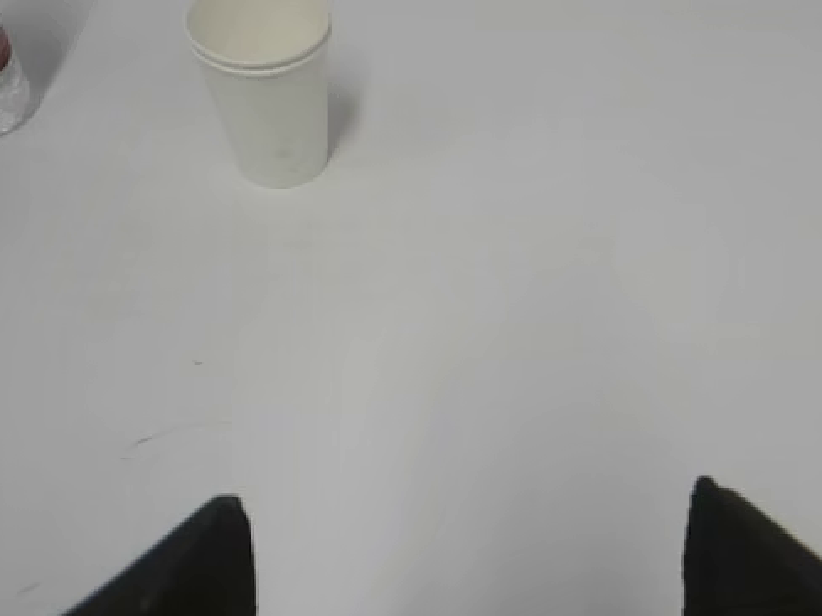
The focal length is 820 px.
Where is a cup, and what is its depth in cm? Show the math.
Pixel: (275, 125)
Endpoints: (211, 94), (327, 94)
Span in the image = 327 − 211 = 116 px
Physical span ≈ 5.8 cm
Depth = focal length × physical span / span in the image = 820 × 5.8 / 116 = 41.0 cm
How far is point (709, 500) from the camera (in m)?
0.114
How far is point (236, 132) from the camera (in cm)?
43.7
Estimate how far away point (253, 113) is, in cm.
42.0
